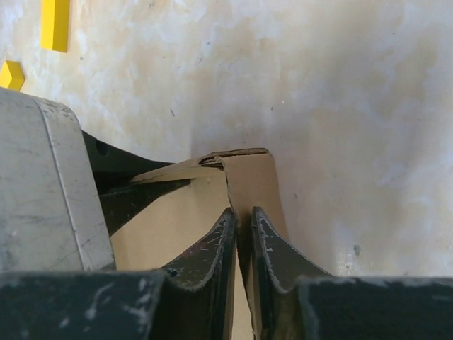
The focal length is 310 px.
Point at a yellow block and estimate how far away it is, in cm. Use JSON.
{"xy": [53, 15], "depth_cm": 27.9}
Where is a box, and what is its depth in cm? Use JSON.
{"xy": [233, 176], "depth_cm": 14.4}
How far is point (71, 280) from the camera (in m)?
0.033
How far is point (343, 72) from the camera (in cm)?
16.1
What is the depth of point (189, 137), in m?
0.221
